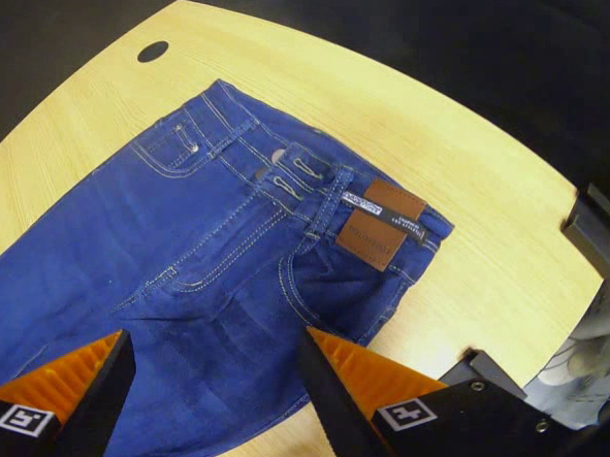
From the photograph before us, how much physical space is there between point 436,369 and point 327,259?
11.5cm

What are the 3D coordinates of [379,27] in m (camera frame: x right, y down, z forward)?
(0.189, -0.447, 0.574)

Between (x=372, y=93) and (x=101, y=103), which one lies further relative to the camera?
(x=101, y=103)

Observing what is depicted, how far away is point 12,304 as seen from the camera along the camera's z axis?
0.27m

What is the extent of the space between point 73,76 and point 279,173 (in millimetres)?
496

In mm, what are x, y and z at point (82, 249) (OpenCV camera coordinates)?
(-218, 25, 284)

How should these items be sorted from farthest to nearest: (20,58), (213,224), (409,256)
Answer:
1. (20,58)
2. (213,224)
3. (409,256)

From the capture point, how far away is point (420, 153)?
267mm

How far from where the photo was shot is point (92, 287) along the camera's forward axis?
0.849 feet

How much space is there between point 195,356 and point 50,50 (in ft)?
1.88

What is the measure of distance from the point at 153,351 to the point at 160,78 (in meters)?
0.38

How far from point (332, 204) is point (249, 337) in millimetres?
111

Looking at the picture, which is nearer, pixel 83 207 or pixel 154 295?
pixel 154 295

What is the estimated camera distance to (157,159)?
0.31 m

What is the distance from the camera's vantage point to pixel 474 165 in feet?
0.83

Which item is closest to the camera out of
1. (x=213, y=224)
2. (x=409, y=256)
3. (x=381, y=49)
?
(x=409, y=256)

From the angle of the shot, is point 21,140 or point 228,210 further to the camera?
point 21,140

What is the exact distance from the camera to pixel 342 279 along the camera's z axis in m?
0.21

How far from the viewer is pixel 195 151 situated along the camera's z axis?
303 mm

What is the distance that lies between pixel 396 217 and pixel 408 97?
0.537 ft

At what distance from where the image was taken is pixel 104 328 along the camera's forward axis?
0.764 feet

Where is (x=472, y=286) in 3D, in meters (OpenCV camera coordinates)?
(0.121, 0.044, 0.216)

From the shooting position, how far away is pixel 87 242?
0.936 ft
